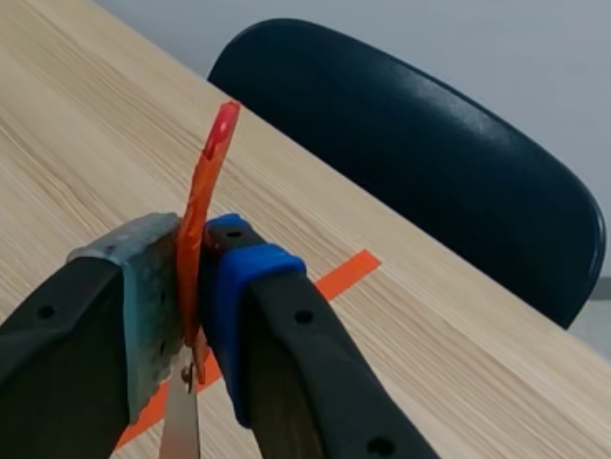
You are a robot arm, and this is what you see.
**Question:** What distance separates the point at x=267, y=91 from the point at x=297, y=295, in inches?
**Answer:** 24.1 in.

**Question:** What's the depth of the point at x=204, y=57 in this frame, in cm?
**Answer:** 99.0 cm.

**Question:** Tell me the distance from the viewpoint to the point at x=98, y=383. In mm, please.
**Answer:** 92 mm.

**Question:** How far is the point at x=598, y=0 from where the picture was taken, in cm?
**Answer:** 106.9 cm.

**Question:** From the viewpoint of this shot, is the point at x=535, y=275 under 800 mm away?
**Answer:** Yep.

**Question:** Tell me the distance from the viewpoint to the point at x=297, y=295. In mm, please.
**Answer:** 93 mm.

